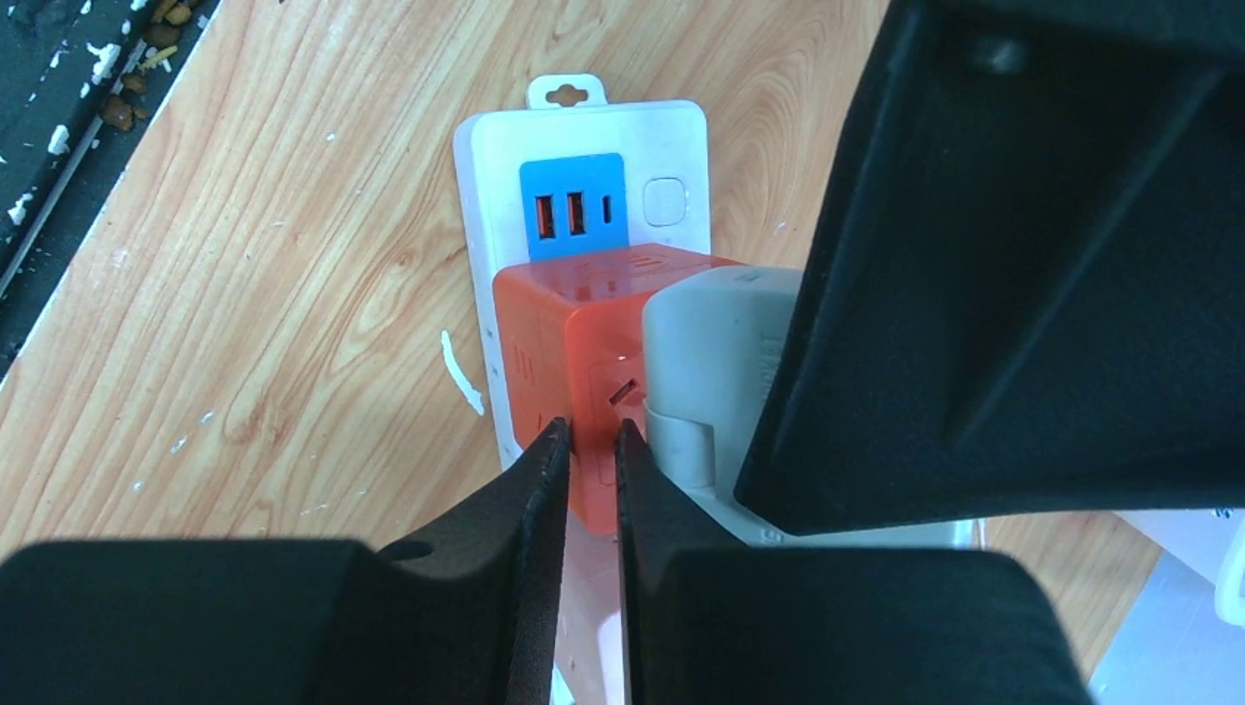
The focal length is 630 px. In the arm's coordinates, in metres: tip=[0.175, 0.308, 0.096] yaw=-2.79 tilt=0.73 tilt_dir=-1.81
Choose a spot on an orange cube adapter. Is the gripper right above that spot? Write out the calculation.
Orange cube adapter: at (568, 300)
Spot straight below the gripper: (514, 363)
Gap right in the picture ~ -0.004 m
Gap up in the picture ~ 0.031 m
Picture right, in the arm's axes = (cos(yaw), sin(yaw)) = (cos(-2.79), sin(-2.79)) = (-0.939, -0.344)
Picture up, in the arm's axes = (-sin(yaw), cos(yaw)) = (0.344, -0.939)
Move = gap right * picture right + gap up * picture up = -0.004 * (-0.939, -0.344) + 0.031 * (0.344, -0.939) = (0.014, -0.028) m
Goal = tip + move = (0.175, 0.308) + (0.014, -0.028) = (0.189, 0.280) m
Distance to move = sqrt(0.014**2 + (-0.028)**2) = 0.031 m
Lined up (within 0.02 m)? 0.031 >= 0.02, so no
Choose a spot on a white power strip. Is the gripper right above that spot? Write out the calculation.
White power strip: at (655, 132)
Spot straight below the gripper: (514, 363)
Gap right in the picture ~ 0.046 m
Gap up in the picture ~ 0.070 m
Picture right, in the arm's axes = (cos(yaw), sin(yaw)) = (cos(-2.79), sin(-2.79)) = (-0.939, -0.344)
Picture up, in the arm's axes = (-sin(yaw), cos(yaw)) = (0.344, -0.939)
Move = gap right * picture right + gap up * picture up = 0.046 * (-0.939, -0.344) + 0.070 * (0.344, -0.939) = (-0.019, -0.082) m
Goal = tip + move = (0.175, 0.308) + (-0.019, -0.082) = (0.156, 0.226) m
Distance to move = sqrt((-0.019)**2 + (-0.082)**2) = 0.084 m
Lined up (within 0.02 m)? 0.084 >= 0.02, so no
